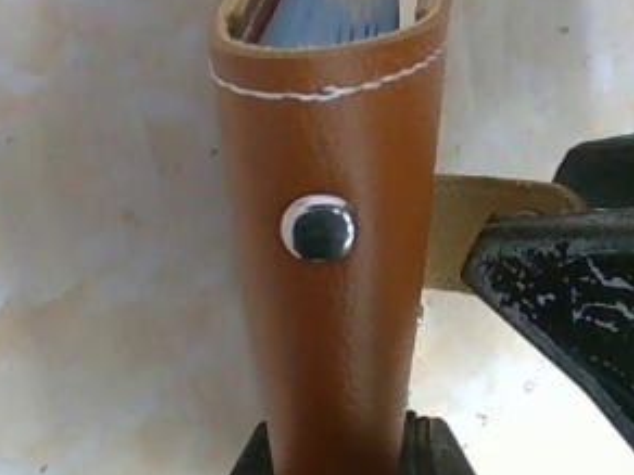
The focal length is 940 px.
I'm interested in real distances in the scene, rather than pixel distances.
Operator: how far between point (313,211) and point (96,118)
Roughly is fine.
Robot: 7 cm
Operator: how far between point (363,293) and point (339,469)
Roughly is fine.
Robot: 2 cm
Operator: how far between point (569,142) and point (42,335)
Roughly is fine.
Robot: 11 cm
Operator: which of point (569,142) and point (42,335) does the camera see from farther away
Robot: point (569,142)
